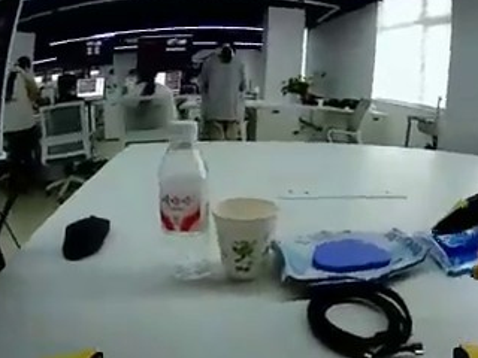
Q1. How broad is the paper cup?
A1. That'd be about 0.057 metres.

